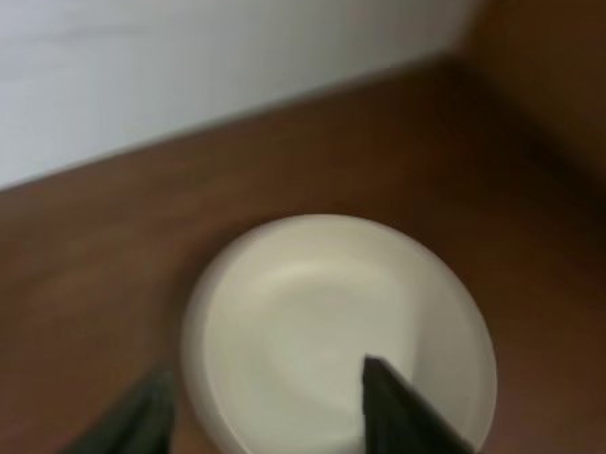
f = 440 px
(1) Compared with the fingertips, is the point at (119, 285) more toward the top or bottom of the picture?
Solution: Top.
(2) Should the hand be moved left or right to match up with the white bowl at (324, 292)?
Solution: Right.
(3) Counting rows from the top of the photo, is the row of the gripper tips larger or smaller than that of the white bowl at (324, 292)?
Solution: Larger.
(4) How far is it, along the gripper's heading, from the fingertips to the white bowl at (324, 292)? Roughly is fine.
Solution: About 24 cm.
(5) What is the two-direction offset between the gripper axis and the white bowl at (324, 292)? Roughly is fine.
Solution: Right 6 cm, down 14 cm.
